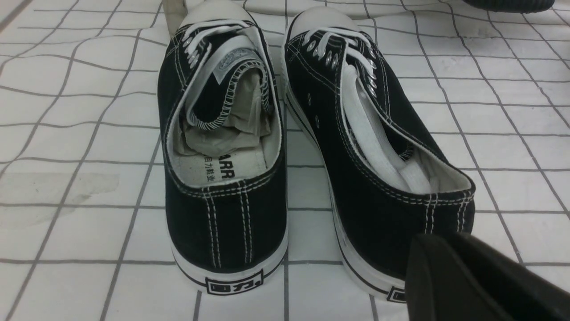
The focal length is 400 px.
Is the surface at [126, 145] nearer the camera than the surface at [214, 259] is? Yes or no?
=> No.
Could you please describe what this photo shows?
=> A pair of black canvas sneakers with white laces, white toe caps and white soles sits on a white surface with a dark grid pattern. The heels face the camera, and a dark, blurry shape covers the lower right corner. Another dark object is partly visible at the top right edge.
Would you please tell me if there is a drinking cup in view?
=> No, there is no drinking cup in view.
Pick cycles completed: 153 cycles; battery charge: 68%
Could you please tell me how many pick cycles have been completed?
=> 153 cycles
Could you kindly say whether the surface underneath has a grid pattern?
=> Yes, the surface has a grid of dark lines.
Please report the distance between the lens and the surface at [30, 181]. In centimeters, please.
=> About 27.2cm.
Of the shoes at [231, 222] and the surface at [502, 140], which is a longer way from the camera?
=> The surface at [502, 140].
